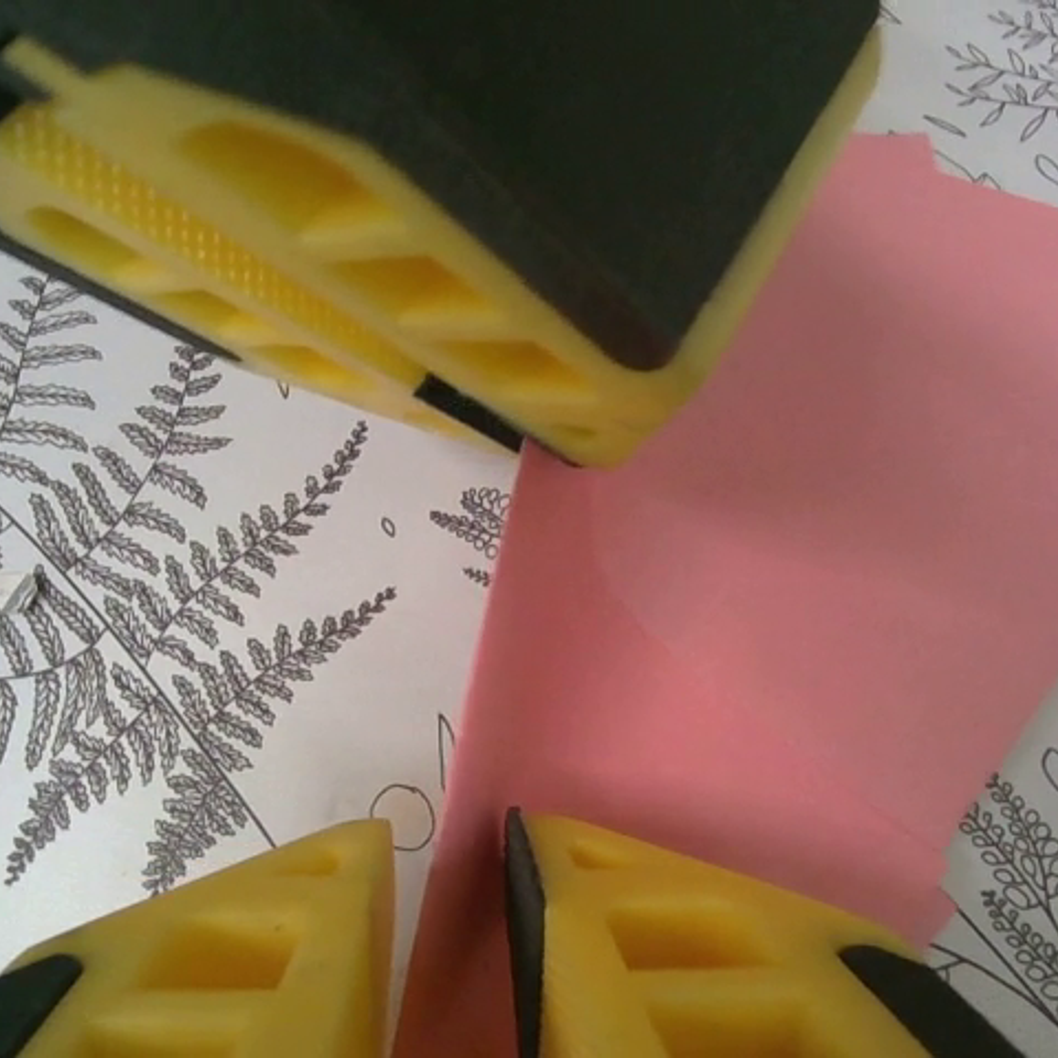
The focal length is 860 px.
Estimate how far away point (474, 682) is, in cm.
11.3
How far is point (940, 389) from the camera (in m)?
0.126
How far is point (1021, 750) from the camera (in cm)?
10.7
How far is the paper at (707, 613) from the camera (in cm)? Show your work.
Real size ~ 6.9 cm
Endpoints: (512, 511), (996, 764)
Size in the image = sqrt((996 - 512)**2 + (764 - 511)**2) = 546 px
Distance from the camera = focal length * real size / size in the image = 860 * 6.9 / 546 = 10.9 cm
